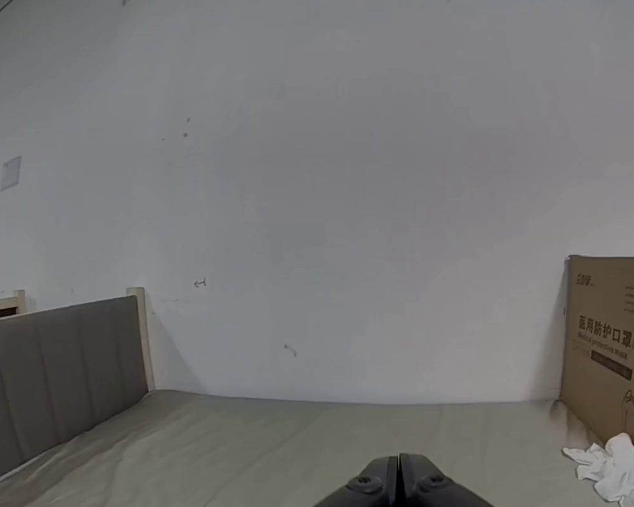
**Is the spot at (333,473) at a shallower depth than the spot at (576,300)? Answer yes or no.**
Yes

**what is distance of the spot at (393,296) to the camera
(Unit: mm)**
1090 mm

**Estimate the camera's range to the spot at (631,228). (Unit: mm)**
891 mm

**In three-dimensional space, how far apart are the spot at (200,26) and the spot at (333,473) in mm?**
1636 mm

